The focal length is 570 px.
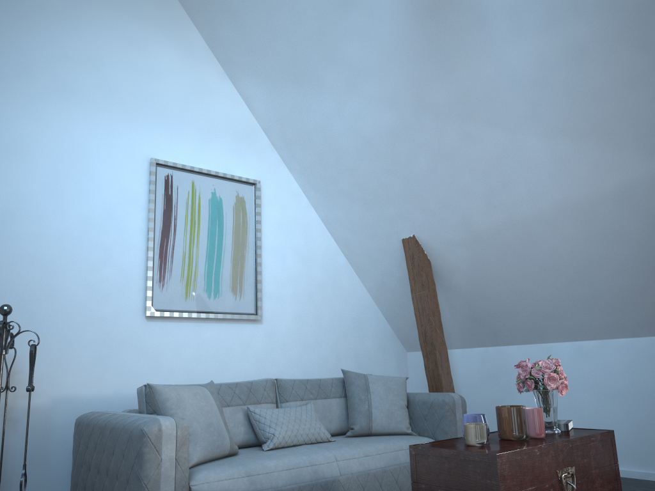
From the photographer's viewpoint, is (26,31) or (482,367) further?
(482,367)

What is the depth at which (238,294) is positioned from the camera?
4.51 metres

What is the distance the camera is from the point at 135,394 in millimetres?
3887

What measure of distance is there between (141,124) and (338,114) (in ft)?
4.95

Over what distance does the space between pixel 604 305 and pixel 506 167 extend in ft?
4.01

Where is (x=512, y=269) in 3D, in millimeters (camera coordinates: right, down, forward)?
(1398, 182, 4298)

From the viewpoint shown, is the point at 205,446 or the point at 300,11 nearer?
the point at 205,446

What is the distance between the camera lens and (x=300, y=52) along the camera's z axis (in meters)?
4.29

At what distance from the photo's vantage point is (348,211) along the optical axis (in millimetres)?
4980

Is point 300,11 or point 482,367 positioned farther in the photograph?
point 482,367

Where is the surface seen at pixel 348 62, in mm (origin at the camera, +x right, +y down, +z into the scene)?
(154, -1320, 4086)

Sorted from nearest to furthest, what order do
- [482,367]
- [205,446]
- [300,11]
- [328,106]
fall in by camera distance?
[205,446] → [300,11] → [328,106] → [482,367]

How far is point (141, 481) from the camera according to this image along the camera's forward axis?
2577mm

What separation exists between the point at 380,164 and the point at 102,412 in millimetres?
2627

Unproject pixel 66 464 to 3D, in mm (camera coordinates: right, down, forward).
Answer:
(-1630, 1367, 3539)

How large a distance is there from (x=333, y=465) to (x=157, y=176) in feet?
7.96

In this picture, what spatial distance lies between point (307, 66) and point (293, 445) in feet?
8.96

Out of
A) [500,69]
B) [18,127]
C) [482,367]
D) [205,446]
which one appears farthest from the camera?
[482,367]

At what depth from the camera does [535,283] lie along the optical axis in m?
4.25

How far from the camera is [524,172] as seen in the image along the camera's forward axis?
3.78 m

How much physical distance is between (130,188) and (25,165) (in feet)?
2.28

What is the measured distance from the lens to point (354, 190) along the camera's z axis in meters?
4.79

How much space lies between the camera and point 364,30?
3.87 metres
